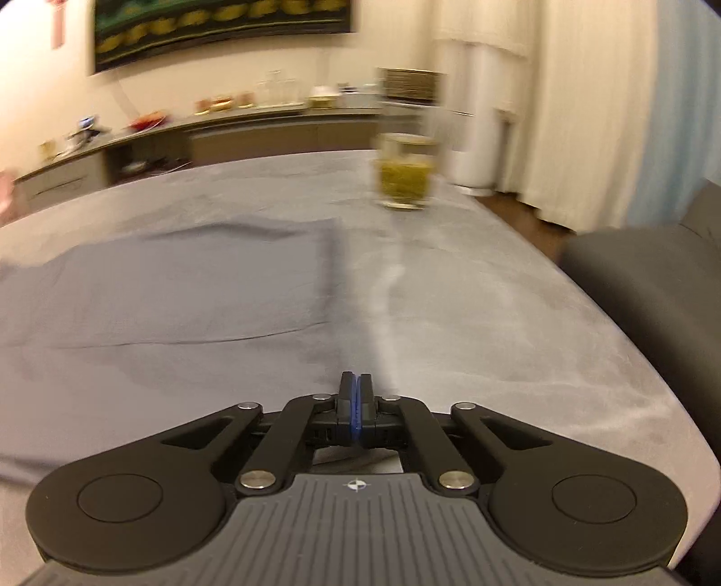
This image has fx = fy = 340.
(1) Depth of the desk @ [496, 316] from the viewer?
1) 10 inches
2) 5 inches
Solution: 1
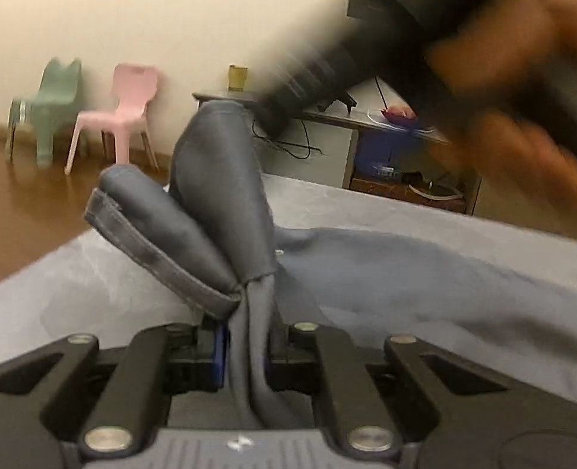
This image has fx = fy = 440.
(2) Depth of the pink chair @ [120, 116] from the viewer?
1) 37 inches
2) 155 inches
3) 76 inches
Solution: 3
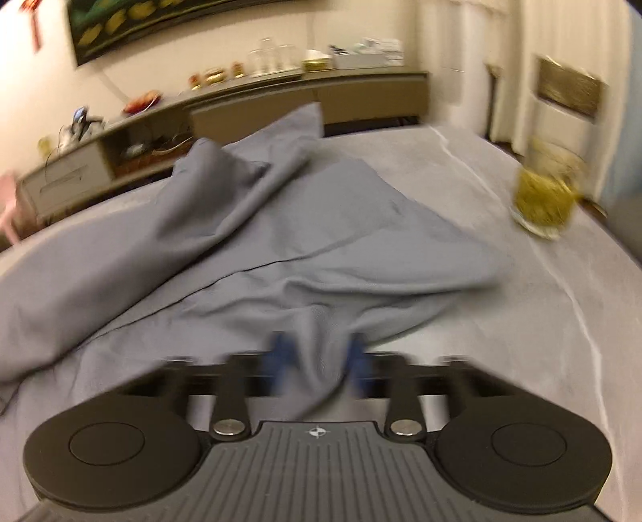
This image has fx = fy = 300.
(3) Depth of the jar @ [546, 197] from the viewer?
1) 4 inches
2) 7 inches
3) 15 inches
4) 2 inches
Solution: 2
